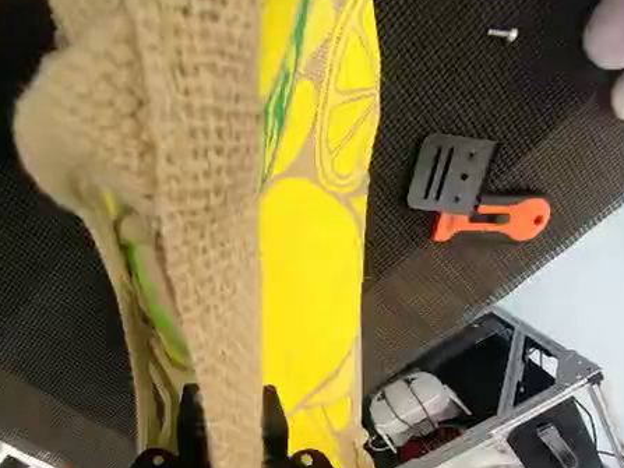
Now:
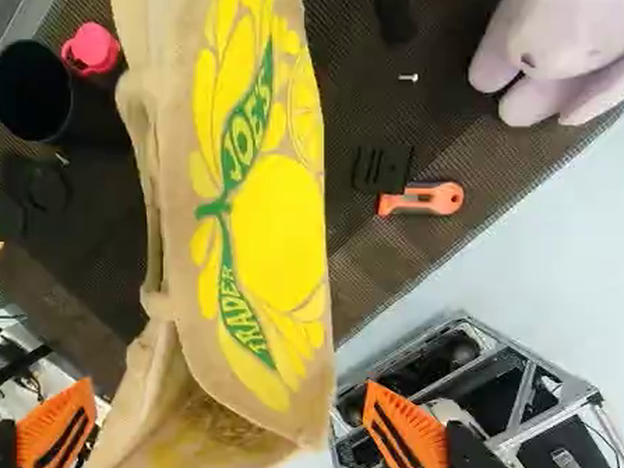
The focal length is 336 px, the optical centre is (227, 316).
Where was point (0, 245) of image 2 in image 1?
out of view
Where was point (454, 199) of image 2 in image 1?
[537, 220]
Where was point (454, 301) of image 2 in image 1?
hidden
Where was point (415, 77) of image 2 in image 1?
[513, 34]
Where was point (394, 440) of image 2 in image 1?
moved
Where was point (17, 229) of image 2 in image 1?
out of view
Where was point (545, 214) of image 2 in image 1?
hidden
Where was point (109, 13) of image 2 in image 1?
out of view
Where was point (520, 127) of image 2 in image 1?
out of view
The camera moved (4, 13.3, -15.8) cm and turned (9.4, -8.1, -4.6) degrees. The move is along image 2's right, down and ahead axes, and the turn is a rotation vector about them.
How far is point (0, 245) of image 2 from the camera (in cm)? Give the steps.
Match in image 1: out of view, so can't triangulate
Estimated depth ≈ 54.5 cm
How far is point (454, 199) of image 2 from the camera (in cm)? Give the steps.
Match in image 1: (537, 220)
Lens distortion: too large to triangulate
Estimated depth ≈ 42.5 cm
